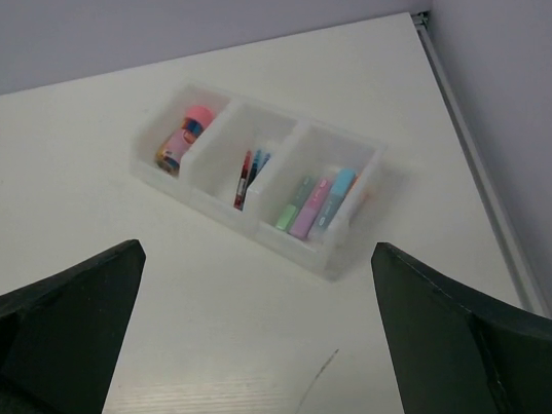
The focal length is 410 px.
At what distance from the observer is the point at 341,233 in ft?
1.65

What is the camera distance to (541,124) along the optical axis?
45.3cm

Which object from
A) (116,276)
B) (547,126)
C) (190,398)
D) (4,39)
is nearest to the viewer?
(116,276)

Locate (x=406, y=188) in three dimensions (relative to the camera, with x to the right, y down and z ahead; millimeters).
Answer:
(185, -26, 573)

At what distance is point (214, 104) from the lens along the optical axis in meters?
0.68

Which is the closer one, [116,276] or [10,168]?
[116,276]

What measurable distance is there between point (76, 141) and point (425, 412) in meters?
0.80

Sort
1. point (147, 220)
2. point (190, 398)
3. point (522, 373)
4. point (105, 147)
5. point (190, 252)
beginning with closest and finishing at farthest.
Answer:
1. point (522, 373)
2. point (190, 398)
3. point (190, 252)
4. point (147, 220)
5. point (105, 147)

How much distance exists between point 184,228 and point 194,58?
408mm

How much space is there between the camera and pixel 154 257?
59.0 centimetres

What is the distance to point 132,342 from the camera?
530 mm

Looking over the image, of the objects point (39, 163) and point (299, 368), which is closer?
point (299, 368)

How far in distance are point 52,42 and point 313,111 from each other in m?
0.55

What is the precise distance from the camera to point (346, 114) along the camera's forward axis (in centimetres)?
66.4

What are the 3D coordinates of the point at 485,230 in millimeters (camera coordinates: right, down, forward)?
(270, 30, 520)

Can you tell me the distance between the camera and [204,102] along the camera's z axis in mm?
687

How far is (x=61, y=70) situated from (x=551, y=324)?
990 millimetres

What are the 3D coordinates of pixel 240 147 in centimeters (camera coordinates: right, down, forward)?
(-5.9, -9.7, 65.3)

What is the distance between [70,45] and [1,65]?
0.560 ft

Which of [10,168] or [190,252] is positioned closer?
[190,252]

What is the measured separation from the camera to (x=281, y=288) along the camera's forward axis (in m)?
0.53

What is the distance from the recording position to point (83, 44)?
80.3cm

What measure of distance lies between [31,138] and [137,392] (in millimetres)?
566
